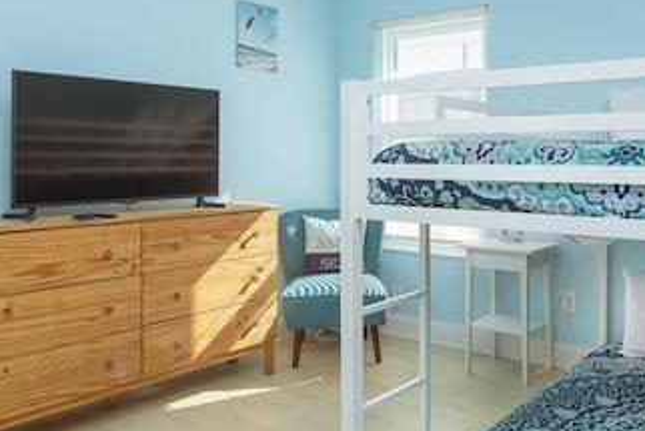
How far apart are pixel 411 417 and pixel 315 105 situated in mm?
2204

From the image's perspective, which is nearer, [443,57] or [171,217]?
[171,217]

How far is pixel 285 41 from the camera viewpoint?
3.89 m

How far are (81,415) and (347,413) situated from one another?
70.3 inches

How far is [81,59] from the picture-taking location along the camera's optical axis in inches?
121

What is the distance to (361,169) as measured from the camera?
162 cm

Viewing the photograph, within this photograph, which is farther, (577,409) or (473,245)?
(473,245)

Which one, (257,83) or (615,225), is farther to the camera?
(257,83)

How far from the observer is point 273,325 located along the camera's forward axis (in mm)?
3444

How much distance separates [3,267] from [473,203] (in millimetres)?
1899

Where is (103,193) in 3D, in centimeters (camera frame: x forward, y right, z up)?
(297, -96, 12)

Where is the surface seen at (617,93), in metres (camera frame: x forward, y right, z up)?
(2.55, 1.39, 0.57)

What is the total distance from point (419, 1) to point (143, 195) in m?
1.99

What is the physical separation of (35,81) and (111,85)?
12.2 inches

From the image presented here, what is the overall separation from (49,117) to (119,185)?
0.42 metres

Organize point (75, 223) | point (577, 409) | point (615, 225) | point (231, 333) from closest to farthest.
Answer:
point (615, 225), point (577, 409), point (75, 223), point (231, 333)

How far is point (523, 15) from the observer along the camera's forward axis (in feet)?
10.3

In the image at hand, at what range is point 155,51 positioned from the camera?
333cm

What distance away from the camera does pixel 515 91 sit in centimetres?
329

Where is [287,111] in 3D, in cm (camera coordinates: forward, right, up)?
(395, -20, 69)

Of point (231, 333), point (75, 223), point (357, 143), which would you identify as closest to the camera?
point (357, 143)

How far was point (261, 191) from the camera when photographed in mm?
3854

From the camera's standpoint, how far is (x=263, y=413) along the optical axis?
292 centimetres
